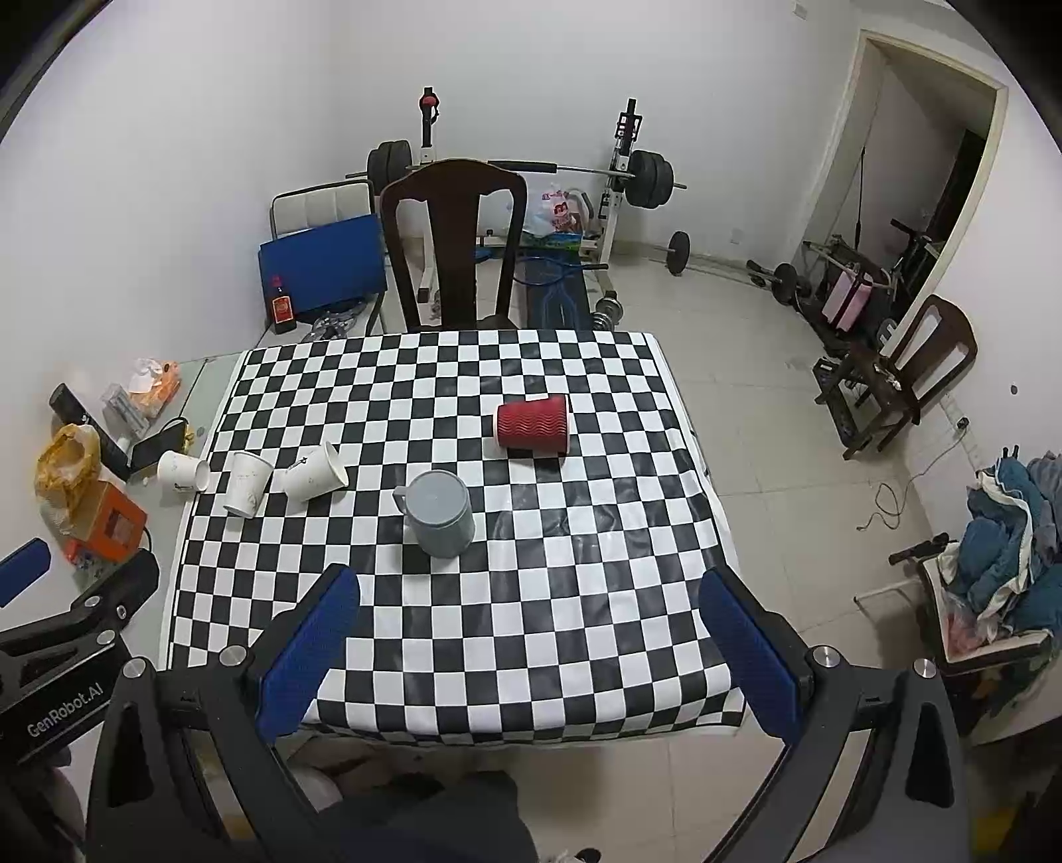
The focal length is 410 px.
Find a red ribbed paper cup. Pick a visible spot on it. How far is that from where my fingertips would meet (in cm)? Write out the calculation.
Where the fingertips would meet: pixel (531, 564), depth ≈ 12.9 cm
Red ribbed paper cup: pixel (533, 425), depth ≈ 57.4 cm
Forward = object depth - fingertip depth = 57.4 - 12.9 = 44.5 cm
Right of the fingertips ≈ 0.6 cm
Down from the fingertips ≈ -7.2 cm
Distance = √(forward² + right² + down²) = √(44.5² + 0.6² + (-7.2)²) = 45.1 cm
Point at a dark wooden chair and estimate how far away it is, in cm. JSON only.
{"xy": [455, 243], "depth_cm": 106.2}
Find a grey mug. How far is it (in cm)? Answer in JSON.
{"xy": [440, 512], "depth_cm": 45.3}
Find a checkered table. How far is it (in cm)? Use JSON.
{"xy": [531, 631], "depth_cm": 47.4}
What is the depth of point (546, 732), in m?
0.42
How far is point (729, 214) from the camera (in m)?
2.11
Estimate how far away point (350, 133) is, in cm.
151.0
